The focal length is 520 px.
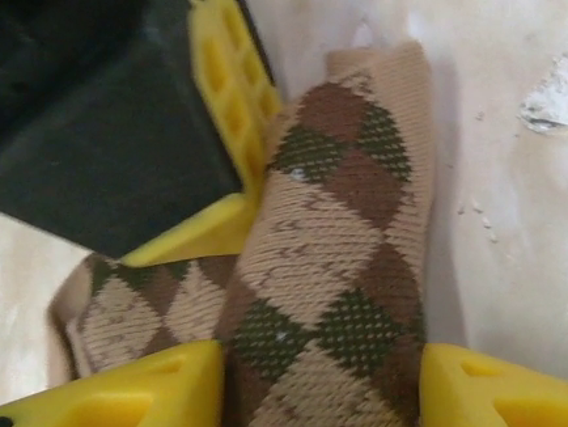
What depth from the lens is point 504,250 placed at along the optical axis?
0.11 meters

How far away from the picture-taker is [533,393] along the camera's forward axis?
7.1cm

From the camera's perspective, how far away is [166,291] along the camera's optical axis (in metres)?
0.16

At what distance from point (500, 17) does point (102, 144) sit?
3.68 inches

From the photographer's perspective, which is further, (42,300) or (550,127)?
(42,300)

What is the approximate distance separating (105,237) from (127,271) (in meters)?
0.06

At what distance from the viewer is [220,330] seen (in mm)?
99

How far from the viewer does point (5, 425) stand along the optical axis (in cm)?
6.6

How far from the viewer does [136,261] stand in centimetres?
11.6

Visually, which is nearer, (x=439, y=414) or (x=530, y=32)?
(x=439, y=414)

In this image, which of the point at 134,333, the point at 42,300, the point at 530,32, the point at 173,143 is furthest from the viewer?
the point at 42,300

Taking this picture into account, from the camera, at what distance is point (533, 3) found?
0.11 meters

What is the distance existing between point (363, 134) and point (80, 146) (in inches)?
2.15

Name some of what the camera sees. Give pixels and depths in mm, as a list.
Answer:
- roll [342, 294]: 94 mm

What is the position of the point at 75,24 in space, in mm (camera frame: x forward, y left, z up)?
(83, 33, 30)

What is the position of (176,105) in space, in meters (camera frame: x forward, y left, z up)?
(0.086, 0.018, 0.018)

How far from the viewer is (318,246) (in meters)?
0.10

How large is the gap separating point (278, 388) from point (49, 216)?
0.06 m
